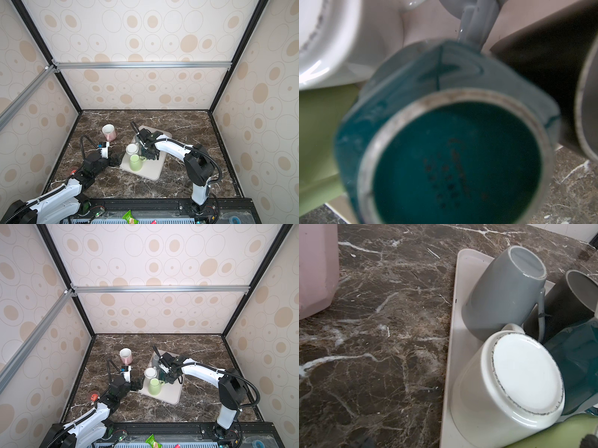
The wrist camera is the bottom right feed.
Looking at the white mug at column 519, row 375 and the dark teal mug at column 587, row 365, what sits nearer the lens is the white mug.
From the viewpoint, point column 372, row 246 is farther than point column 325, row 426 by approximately 12.8 cm.
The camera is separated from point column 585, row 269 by 53.7 cm.
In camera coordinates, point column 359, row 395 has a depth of 20.3 cm.
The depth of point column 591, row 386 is 19.0 cm.
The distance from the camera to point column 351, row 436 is 18.5 cm.
